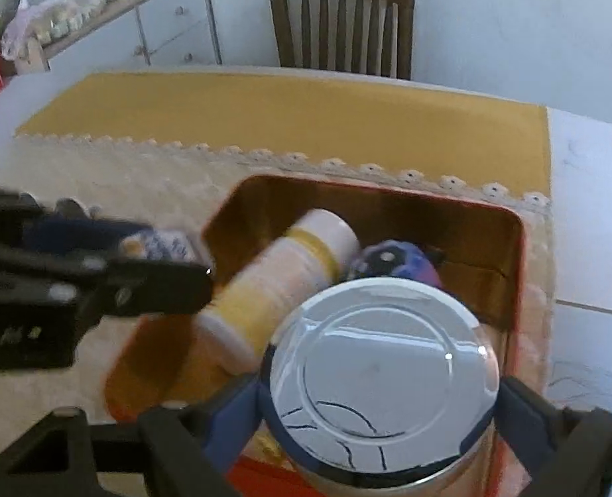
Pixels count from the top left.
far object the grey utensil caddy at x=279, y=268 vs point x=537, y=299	grey utensil caddy not visible
